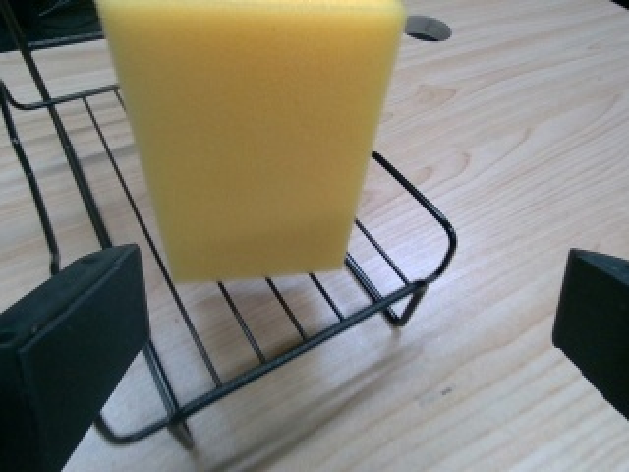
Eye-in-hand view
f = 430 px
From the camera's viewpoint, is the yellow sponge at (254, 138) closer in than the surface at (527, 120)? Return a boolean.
true
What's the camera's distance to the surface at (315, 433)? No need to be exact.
17 cm
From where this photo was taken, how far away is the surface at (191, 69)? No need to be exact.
11 cm
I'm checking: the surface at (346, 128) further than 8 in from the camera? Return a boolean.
false
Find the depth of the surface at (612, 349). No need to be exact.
8 cm
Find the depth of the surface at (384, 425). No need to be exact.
18 cm
